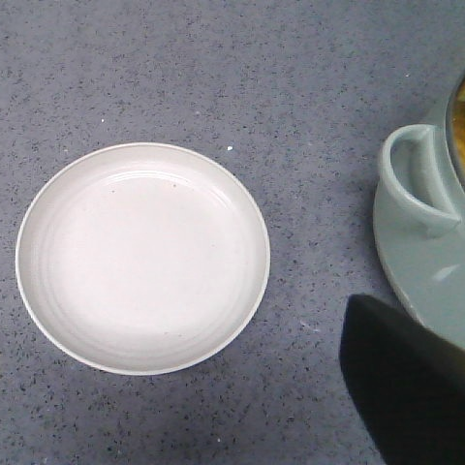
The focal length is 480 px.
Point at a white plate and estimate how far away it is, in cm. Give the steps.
Pixel: (144, 254)
Edge pixels: (15, 259), (269, 259)
Span in the image = 269 − 15 = 254 px
Actual span ≈ 19.1 cm
Distance = focal length × actual span / span in the image = 480 × 19.1 / 254 = 36.1 cm
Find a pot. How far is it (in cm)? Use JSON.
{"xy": [431, 210], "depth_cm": 28.2}
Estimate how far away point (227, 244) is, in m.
0.39
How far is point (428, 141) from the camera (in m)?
0.31
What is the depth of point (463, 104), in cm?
30.5
